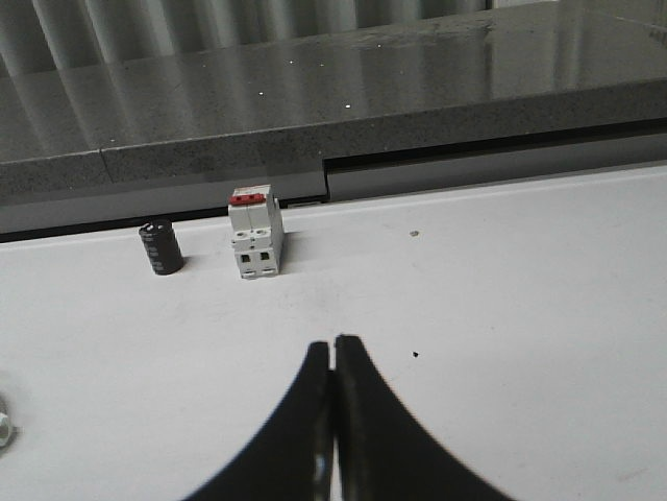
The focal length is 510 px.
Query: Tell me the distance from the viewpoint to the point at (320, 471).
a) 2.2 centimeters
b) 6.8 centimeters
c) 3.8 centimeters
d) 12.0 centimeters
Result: b)
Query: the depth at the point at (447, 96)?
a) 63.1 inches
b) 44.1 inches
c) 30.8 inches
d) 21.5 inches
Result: d)
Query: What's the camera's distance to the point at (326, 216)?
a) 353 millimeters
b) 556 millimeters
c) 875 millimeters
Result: b)
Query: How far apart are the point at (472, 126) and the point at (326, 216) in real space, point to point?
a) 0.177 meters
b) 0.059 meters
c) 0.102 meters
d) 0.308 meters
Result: a)
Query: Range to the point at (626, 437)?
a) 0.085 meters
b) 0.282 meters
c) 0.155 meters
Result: b)
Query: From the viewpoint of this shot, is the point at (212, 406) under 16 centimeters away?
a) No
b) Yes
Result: a)
